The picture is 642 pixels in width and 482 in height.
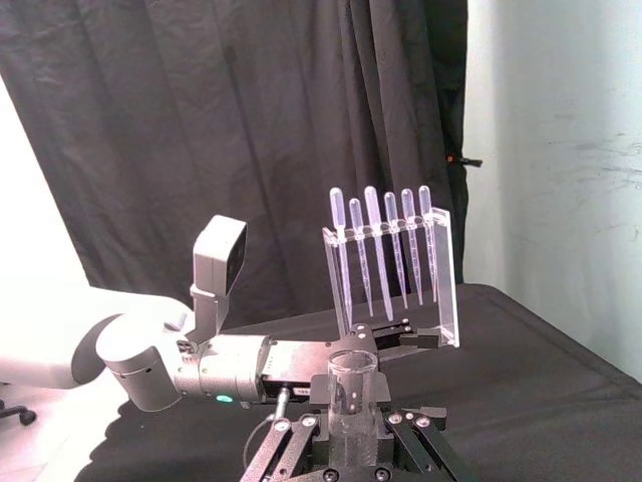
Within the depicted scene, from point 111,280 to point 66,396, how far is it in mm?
1161

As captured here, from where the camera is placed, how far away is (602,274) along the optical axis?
840 mm

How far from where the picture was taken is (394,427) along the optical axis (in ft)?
0.475

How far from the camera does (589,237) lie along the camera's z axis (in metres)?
0.857

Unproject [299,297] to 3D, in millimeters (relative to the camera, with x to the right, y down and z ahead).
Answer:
(-81, 161, 1265)

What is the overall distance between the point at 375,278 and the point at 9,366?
784mm

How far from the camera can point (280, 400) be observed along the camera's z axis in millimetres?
324

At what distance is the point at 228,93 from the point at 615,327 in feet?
3.686

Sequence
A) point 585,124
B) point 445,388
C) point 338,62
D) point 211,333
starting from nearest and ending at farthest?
point 211,333
point 445,388
point 585,124
point 338,62

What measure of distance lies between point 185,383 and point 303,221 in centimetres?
88.1

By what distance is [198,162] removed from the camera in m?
1.189

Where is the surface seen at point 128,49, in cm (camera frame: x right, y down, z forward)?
(-56.5, -57.0, 112.8)

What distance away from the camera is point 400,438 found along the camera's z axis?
0.141m

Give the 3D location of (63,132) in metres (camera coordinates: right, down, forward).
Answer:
(-0.812, -0.358, 1.216)

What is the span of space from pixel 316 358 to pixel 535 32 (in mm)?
955

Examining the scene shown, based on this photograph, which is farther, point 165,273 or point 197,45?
point 165,273

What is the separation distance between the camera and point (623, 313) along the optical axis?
803 millimetres

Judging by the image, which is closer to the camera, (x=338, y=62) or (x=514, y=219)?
(x=338, y=62)

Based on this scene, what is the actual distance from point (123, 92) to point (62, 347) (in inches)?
40.49

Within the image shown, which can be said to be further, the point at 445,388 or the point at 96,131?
the point at 96,131

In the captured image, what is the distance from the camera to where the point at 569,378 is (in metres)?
0.454

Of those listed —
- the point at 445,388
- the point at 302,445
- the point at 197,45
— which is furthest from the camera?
the point at 197,45

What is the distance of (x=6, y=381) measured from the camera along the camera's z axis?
380 mm
